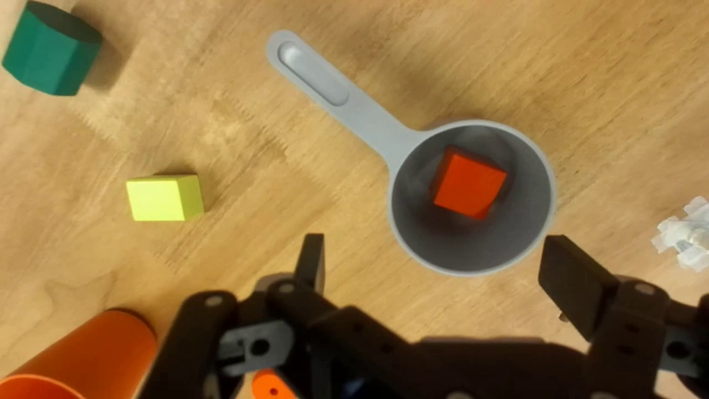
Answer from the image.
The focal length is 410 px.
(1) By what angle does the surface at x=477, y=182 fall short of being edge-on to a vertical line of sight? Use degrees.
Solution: 83
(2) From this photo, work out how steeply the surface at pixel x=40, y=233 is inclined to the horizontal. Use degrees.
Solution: 0
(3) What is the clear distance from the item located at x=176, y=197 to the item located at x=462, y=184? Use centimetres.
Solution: 15.3
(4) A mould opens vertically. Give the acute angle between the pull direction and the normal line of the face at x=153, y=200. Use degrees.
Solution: 2
